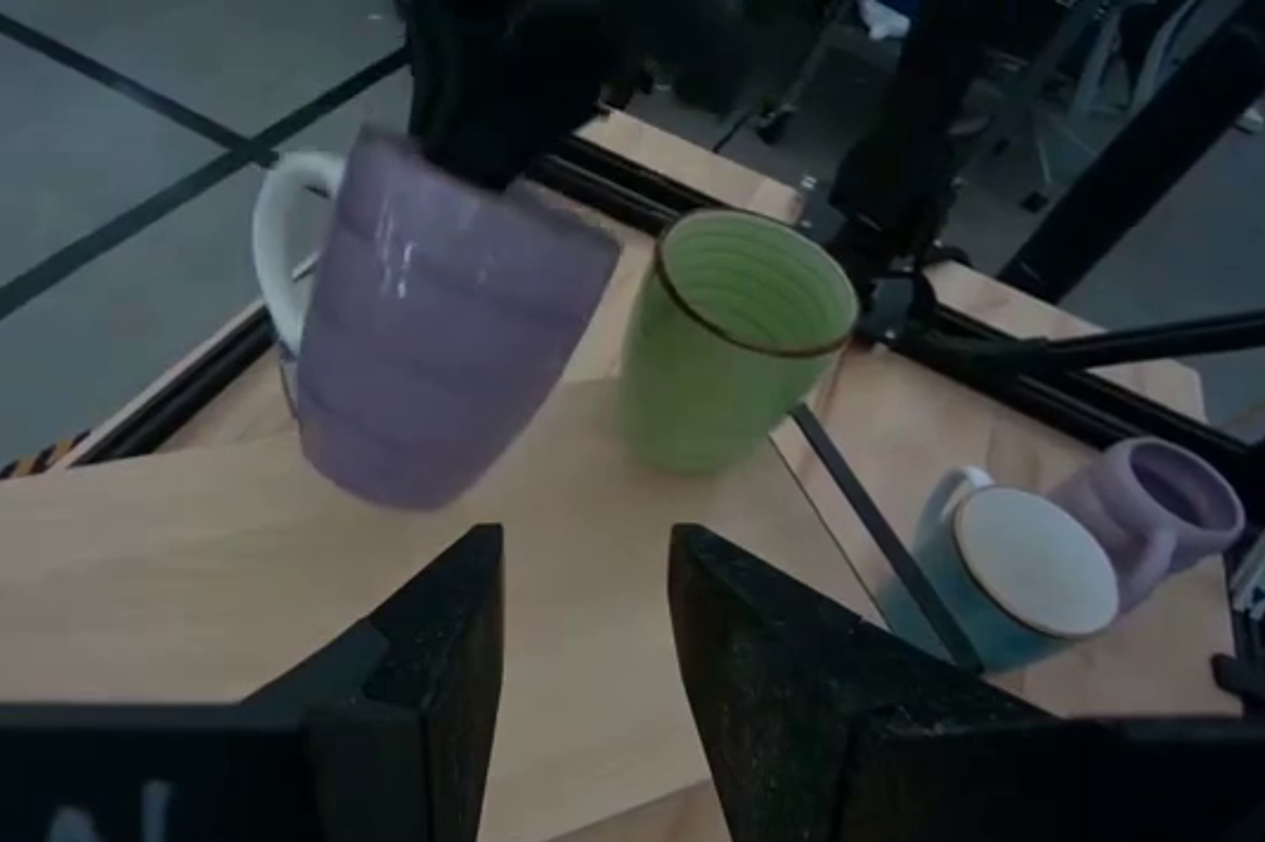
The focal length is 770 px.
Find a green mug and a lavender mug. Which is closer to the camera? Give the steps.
Green mug: pixel (705, 391), depth ≈ 31.1 cm
Lavender mug: pixel (1152, 500), depth ≈ 50.3 cm
Comparison: 31.1 < 50.3
Answer: green mug
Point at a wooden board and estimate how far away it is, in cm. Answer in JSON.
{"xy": [133, 580], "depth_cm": 29.4}
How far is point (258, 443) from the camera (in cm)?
34.2
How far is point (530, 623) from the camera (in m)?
0.312
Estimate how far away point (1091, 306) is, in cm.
218.8
